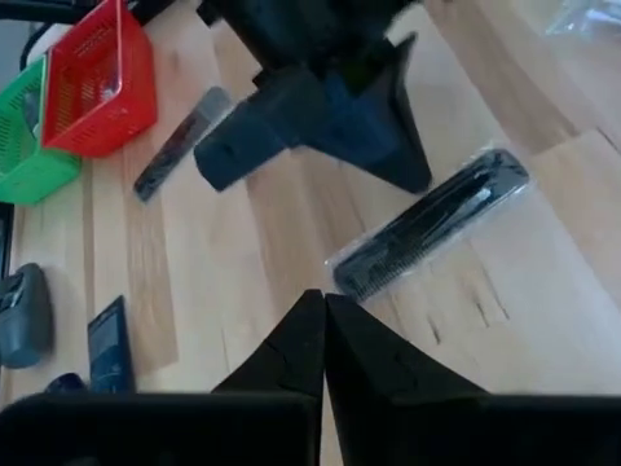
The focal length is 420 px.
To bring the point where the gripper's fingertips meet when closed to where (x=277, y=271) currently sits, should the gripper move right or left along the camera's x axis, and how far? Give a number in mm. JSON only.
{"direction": "left", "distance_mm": 27}

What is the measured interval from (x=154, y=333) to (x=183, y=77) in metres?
0.257

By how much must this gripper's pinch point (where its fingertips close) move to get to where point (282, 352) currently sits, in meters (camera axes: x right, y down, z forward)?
(-0.008, 0.001, -0.040)

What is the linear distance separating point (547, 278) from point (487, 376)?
0.058 metres

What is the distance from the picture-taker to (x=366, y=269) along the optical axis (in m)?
0.266

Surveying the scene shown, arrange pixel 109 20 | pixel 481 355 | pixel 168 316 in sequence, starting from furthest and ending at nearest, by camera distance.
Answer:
pixel 109 20 > pixel 168 316 > pixel 481 355

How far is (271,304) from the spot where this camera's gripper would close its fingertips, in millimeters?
184

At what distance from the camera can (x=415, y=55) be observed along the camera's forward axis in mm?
303

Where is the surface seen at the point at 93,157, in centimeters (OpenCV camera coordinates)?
(-22.9, -8.0, 42.9)

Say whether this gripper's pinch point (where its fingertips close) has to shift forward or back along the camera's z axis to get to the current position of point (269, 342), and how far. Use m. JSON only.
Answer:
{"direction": "back", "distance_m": 0.035}

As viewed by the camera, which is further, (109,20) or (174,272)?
(109,20)

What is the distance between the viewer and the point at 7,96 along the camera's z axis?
482 mm

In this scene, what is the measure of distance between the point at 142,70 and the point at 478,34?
1.025 ft

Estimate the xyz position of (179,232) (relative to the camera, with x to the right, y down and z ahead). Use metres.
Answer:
(-0.112, 0.000, 0.351)

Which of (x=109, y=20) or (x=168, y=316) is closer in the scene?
(x=168, y=316)

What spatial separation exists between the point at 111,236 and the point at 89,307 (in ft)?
0.225

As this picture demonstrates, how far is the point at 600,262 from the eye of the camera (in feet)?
0.701

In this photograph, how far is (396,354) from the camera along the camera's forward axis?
0.233 feet

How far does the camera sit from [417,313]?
0.244 metres

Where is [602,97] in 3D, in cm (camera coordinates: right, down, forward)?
(15.8, -7.3, 23.8)

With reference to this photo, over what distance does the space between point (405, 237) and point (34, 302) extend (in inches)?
13.46

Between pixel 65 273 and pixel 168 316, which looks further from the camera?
pixel 65 273

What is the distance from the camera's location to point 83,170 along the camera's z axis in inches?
17.66

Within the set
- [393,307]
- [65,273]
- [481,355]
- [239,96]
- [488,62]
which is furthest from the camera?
[65,273]

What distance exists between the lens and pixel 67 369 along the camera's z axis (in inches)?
14.08

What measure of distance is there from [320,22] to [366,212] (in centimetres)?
12.9

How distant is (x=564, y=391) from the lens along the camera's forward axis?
203 millimetres
